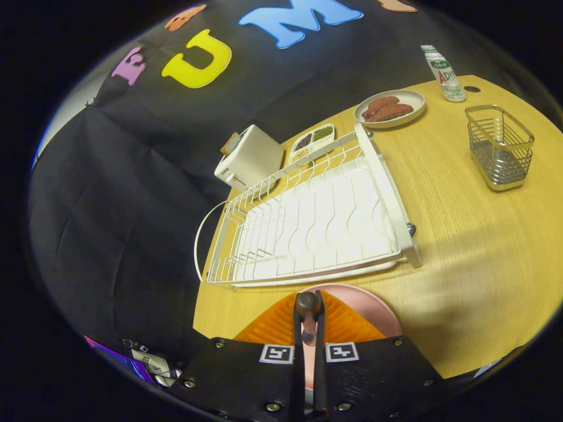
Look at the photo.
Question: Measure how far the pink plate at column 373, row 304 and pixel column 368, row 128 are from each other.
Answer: It's about 43.7 centimetres.

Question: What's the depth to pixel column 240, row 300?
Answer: The depth is 37.3 centimetres.

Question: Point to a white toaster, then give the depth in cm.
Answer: column 249, row 157, 48.3 centimetres

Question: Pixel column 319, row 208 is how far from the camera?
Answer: Looks like 34.5 centimetres.

